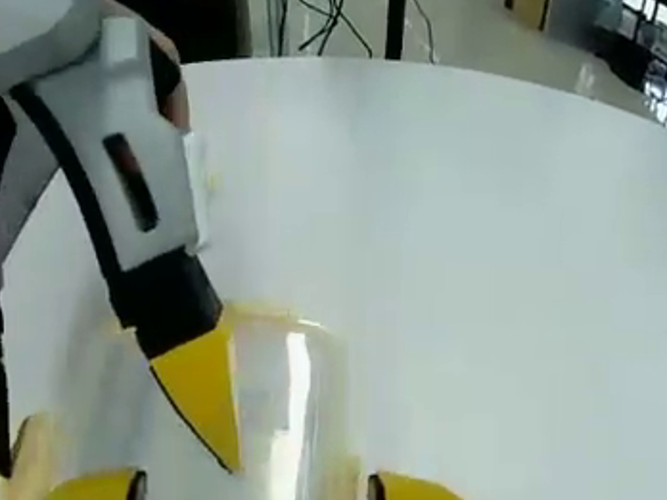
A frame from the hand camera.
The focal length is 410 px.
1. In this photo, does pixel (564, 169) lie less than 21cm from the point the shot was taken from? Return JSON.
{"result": false}
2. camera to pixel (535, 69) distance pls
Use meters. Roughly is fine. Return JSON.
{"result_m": 2.82}
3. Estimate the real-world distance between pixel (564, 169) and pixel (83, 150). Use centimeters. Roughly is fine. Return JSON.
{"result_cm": 46}
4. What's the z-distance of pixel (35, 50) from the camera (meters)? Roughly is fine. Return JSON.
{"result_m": 0.06}
